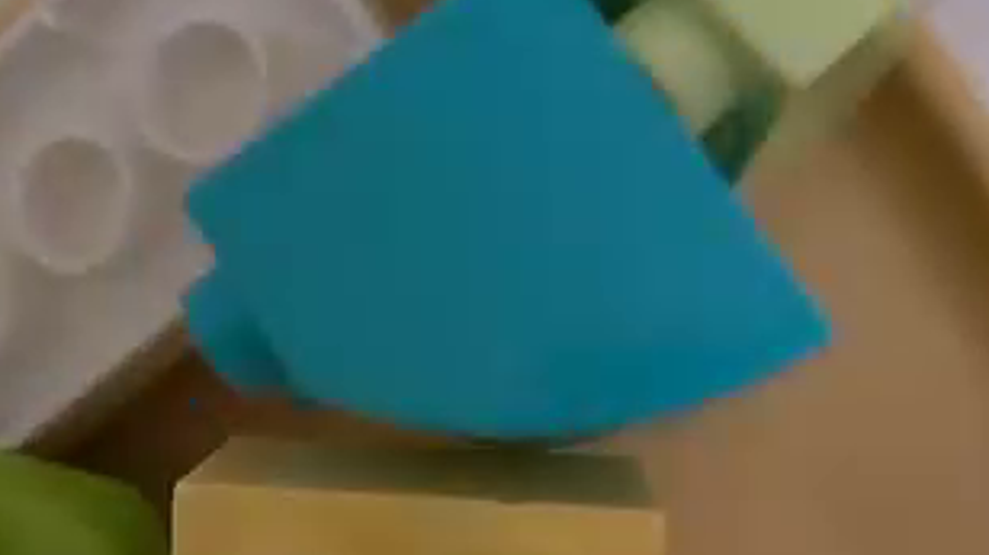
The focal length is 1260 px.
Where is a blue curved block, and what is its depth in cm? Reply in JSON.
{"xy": [489, 245], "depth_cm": 8.7}
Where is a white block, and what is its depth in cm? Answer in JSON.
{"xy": [11, 251], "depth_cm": 11.7}
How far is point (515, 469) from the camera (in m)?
0.096
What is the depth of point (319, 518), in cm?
8.6
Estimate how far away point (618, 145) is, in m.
0.084
